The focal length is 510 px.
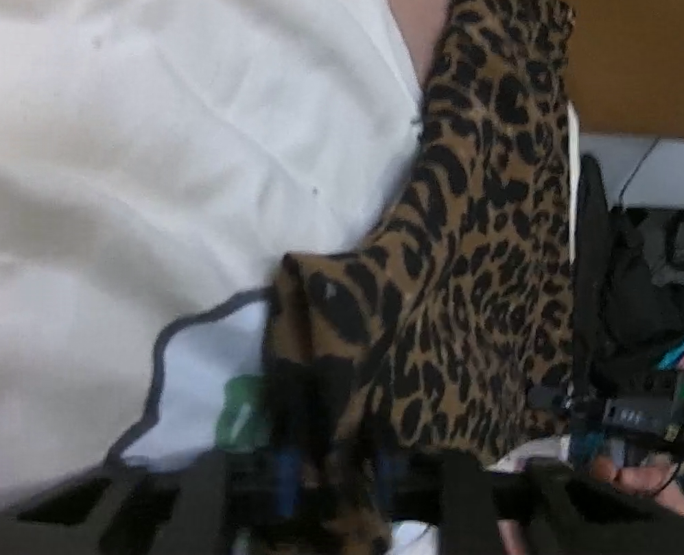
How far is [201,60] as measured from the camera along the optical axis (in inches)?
4.19

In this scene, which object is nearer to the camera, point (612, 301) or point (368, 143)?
point (368, 143)

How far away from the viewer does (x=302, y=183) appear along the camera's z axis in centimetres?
14.0

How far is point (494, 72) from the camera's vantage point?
23.6 centimetres

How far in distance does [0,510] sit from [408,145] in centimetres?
18.0

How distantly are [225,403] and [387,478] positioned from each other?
44mm

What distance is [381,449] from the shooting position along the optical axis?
11.5cm

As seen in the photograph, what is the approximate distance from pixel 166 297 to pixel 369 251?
0.07 m

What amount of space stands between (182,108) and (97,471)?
7.8cm

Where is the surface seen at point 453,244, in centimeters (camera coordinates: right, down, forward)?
(4.7, -1.4, 20.8)

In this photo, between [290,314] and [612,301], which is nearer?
[290,314]

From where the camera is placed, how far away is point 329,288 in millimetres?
135

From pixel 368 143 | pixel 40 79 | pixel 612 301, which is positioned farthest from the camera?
pixel 612 301

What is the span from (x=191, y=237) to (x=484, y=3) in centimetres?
22.8

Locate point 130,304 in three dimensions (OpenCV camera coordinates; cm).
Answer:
(-4.2, 0.5, 9.3)

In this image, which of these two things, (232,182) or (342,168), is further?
(342,168)

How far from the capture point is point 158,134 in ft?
0.32

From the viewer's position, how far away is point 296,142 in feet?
0.45

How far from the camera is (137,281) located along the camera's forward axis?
0.311ft

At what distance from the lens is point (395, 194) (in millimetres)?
186

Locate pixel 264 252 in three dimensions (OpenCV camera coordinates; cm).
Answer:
(-2.0, -0.6, 12.7)

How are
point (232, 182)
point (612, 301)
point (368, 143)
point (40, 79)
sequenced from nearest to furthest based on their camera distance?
point (40, 79) → point (232, 182) → point (368, 143) → point (612, 301)

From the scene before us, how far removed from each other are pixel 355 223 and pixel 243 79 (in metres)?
0.06
